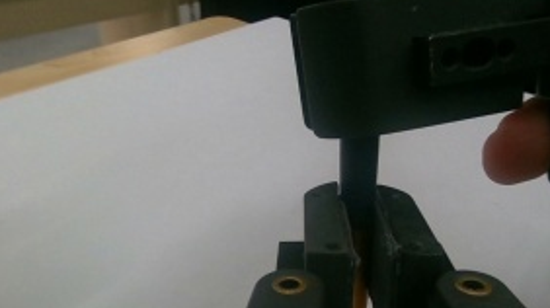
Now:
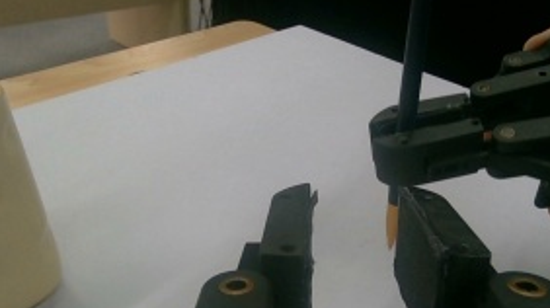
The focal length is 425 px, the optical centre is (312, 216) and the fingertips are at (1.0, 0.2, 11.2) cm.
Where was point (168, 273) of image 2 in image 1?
[105, 281]
